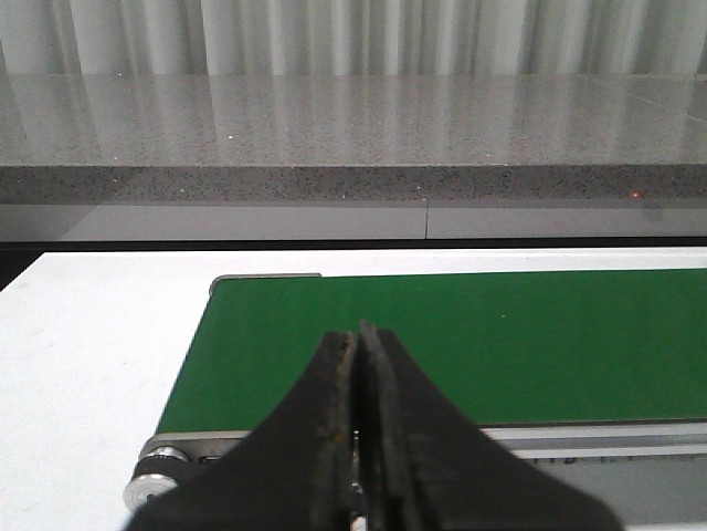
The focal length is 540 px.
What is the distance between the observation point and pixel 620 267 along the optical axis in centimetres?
55.6

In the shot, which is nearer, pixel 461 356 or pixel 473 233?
pixel 461 356

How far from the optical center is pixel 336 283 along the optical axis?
386 mm

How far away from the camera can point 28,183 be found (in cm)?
56.1

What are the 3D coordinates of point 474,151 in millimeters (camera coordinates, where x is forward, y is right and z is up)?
(596, 132, 99)

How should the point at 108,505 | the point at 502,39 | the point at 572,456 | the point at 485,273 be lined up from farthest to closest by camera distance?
the point at 502,39 > the point at 485,273 > the point at 108,505 > the point at 572,456

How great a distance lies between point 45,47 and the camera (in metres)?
1.001

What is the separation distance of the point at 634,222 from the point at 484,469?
609mm

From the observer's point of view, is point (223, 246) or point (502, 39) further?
point (502, 39)

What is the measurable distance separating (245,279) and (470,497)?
1.130ft

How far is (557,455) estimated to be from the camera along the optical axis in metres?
0.267

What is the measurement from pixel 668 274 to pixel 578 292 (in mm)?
79

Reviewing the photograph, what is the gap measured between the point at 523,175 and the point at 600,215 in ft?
0.353

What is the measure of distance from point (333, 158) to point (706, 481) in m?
0.413

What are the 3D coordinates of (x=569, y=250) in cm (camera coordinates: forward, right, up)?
(59.0, 23.3, -1.0)

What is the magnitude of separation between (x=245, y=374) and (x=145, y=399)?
12.3cm

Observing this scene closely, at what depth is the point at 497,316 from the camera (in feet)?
1.142

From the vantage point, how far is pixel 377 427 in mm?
92

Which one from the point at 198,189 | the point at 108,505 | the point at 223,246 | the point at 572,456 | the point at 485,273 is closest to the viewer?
the point at 572,456

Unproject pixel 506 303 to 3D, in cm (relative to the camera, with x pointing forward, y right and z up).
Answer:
(36.3, 10.2, -4.2)

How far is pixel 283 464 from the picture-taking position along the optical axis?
2.63 inches

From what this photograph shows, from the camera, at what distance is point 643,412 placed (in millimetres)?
269

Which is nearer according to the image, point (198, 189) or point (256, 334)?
point (256, 334)
